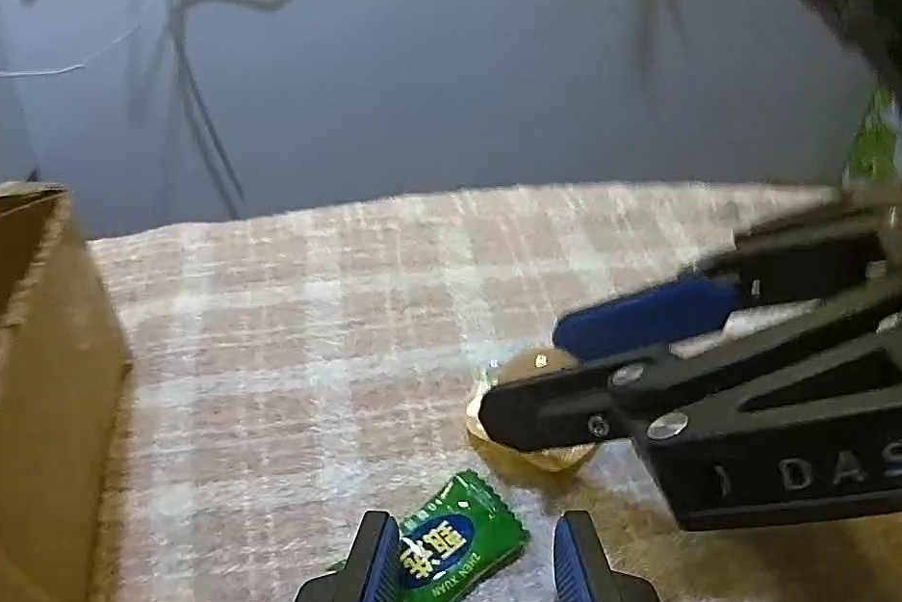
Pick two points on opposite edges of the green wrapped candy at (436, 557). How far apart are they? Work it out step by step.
Real size ≈ 2.4 cm
Edge pixels: (405, 518), (466, 594)
Size in the image = √((466 - 405)² + (594 - 518)²) = 97 px
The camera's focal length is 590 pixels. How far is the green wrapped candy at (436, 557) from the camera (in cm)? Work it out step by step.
Distance from the camera = focal length × real size / size in the image = 590 × 2.4 / 97 = 14.6 cm
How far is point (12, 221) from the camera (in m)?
0.13
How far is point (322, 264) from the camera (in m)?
0.21
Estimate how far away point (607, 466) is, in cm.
16.3
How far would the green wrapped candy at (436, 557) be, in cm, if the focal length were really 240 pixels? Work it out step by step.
Distance from the camera = focal length × real size / size in the image = 240 × 2.4 / 97 = 5.9 cm
